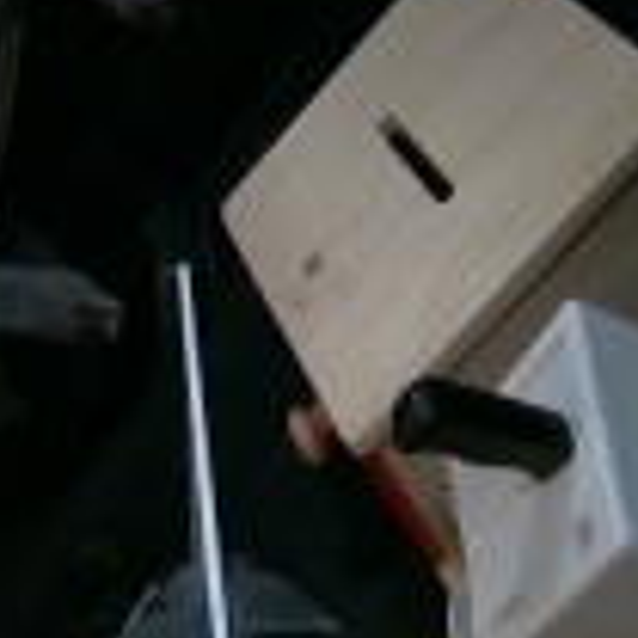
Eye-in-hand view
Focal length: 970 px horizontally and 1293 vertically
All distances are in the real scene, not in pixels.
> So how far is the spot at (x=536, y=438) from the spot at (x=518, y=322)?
4.0 inches
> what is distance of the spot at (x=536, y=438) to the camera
12.0 inches
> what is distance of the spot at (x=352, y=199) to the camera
18.5 inches
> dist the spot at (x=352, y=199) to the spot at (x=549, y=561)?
7.7 inches
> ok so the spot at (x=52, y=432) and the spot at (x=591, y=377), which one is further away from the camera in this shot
the spot at (x=52, y=432)
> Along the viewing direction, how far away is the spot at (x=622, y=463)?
11.9 inches
